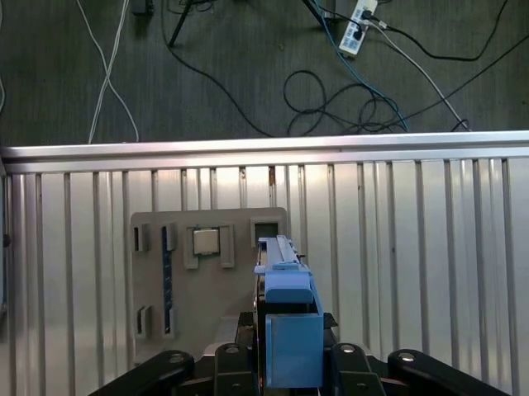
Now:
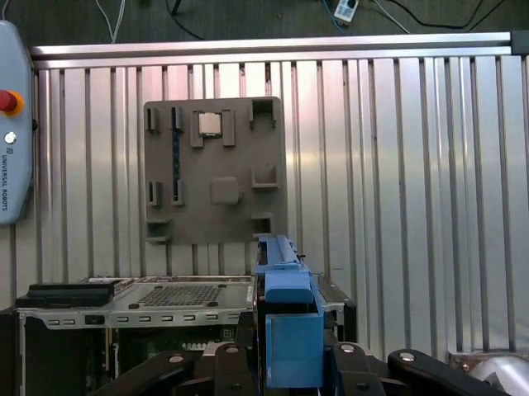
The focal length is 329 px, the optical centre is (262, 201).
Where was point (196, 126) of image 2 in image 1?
[190, 245]
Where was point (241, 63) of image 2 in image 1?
[242, 166]
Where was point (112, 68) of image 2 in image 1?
[95, 172]
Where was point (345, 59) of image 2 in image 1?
[360, 162]
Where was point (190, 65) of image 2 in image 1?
[183, 169]
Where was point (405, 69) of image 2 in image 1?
[428, 171]
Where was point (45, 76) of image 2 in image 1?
[19, 181]
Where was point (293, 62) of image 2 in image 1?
[300, 165]
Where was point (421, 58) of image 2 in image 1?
[446, 159]
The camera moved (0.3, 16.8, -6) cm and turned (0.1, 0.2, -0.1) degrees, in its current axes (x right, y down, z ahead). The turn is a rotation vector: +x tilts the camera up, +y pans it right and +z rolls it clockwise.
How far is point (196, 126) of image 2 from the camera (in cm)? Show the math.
Same point in image 1: (190, 245)
Lens distortion: small
Without the rotation = (190, 245) rotated by (-0.1, -0.2, 0.1) degrees = (189, 245)
Shift in y = 245 - 126 = 119 px
Pixels from centre = 245 - 201 = 44 px
Depth = (focal length * move down - pixels from centre * move ahead) / shift = (329 * 16.8 - 44 * (-6)) / 119 = (5527.2 - (-264)) / 119 = 5791.2 / 119 = 48.7 cm
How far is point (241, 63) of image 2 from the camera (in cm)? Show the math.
Same point in image 1: (242, 166)
Lens distortion: small
Without the rotation = (242, 166) rotated by (-0.1, -0.2, 0.1) degrees = (241, 167)
Shift in y = 167 - 63 = 104 px
Pixels from centre = 167 - 201 = -34 px
Depth = (focal length * move down - pixels from centre * move ahead) / shift = (329 * 16.8 - (-34) * (-6)) / 104 = (5527.2 - 204) / 104 = 5323.2 / 104 = 51.2 cm
